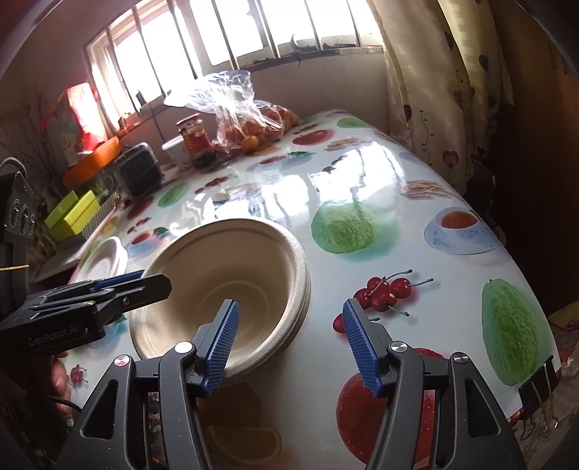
Please compare the spot at pixel 433,363 and the spot at pixel 198,272 and say which is nearer to the camera.
Answer: spot at pixel 433,363
What's the depth of the spot at pixel 195,106 in this frame? I need it in inches.
Answer: 18.6
If you stretched a string from the spot at pixel 210,243 straight to the spot at pixel 195,106, how long would it be? I need it in inches.
Answer: 19.9
hey which is further back, the spot at pixel 210,243 or the spot at pixel 326,411
Answer: spot at pixel 210,243
